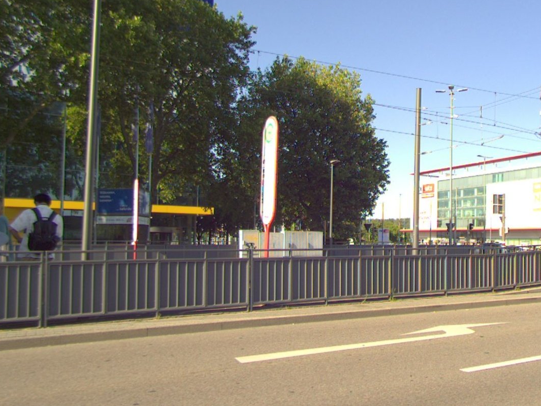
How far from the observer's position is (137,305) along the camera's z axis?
7351 millimetres

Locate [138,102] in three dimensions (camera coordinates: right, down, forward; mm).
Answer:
(-6975, -5165, 28509)

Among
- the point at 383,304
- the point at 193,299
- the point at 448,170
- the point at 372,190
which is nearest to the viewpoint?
the point at 193,299

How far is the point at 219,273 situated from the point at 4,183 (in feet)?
163

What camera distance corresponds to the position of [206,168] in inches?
1461

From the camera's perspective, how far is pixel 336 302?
869cm

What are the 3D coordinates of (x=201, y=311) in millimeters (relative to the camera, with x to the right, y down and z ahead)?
(-1040, 1599, 7843)

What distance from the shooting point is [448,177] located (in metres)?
41.2

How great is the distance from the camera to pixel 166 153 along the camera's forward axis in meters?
38.5

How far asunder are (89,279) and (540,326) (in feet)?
21.8

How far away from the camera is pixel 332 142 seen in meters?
41.3

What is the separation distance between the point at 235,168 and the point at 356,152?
12.2m

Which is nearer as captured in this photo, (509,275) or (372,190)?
(509,275)

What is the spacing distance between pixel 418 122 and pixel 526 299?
16401mm

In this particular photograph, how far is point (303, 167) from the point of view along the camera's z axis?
41.2m

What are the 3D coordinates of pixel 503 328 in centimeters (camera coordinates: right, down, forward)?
(355, 183, 719)

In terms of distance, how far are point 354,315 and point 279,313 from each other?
1314 millimetres

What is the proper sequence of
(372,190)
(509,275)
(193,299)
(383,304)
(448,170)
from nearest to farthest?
(193,299), (383,304), (509,275), (448,170), (372,190)

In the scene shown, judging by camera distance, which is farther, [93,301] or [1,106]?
[1,106]

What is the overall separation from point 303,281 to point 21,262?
13.5 ft

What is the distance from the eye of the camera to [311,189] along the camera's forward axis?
4153 centimetres

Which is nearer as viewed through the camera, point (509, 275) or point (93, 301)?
point (93, 301)

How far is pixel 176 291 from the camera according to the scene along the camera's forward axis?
7580mm
